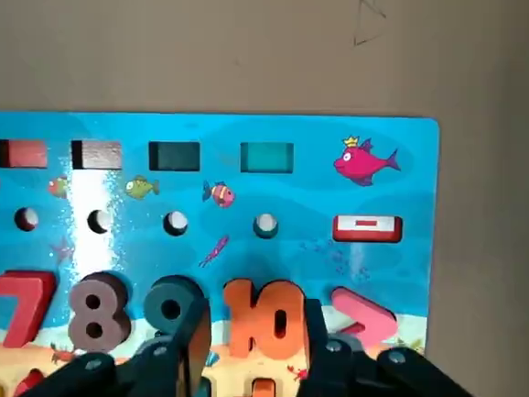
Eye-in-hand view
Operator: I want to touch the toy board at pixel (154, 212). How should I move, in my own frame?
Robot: 0.053 metres to the left; 0.041 metres up; 0.025 metres forward
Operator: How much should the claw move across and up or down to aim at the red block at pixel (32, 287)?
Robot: 0.115 metres to the left; 0.004 metres up
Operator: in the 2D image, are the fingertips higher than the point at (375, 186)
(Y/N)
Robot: N
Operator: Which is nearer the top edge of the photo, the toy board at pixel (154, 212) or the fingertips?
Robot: the toy board at pixel (154, 212)
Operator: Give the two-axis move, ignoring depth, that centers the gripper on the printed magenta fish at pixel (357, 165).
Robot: 0.046 metres to the right; 0.064 metres up
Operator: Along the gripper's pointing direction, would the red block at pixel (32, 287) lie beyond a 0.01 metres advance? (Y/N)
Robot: Y
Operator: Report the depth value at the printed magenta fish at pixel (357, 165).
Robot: approximately 0.169 metres
